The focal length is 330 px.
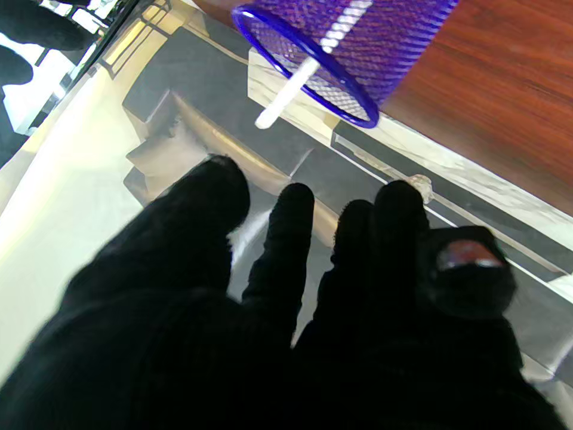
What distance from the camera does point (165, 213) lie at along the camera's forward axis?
0.249 ft

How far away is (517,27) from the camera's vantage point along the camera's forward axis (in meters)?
0.179

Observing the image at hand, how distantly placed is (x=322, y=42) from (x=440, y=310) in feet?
0.378

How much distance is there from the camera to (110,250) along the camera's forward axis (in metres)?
0.069

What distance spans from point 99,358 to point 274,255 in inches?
2.73

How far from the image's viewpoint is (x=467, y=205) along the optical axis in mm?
462

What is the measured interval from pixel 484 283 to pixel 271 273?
0.227 feet

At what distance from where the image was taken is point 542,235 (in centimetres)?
40.9

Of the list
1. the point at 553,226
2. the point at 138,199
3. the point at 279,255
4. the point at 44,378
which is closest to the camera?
the point at 44,378

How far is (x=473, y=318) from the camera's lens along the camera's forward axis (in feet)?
0.211

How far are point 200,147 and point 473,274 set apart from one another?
2.180ft

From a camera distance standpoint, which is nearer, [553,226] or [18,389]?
[18,389]

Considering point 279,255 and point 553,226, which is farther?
point 553,226

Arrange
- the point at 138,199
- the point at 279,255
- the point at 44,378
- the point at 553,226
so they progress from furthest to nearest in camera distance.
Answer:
1. the point at 138,199
2. the point at 553,226
3. the point at 279,255
4. the point at 44,378

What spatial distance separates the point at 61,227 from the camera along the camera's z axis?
72.8 centimetres

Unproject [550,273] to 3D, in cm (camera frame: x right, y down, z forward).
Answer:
(33.4, 7.4, 39.4)

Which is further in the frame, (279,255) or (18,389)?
(279,255)

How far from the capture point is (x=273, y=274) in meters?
0.116

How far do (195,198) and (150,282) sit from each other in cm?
2.3

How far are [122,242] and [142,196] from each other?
2.190ft

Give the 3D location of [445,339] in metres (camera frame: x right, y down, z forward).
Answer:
(0.032, 0.025, 0.064)

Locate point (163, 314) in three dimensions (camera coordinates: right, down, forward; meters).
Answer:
(-0.021, 0.017, 0.058)

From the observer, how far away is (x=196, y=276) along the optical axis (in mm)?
70
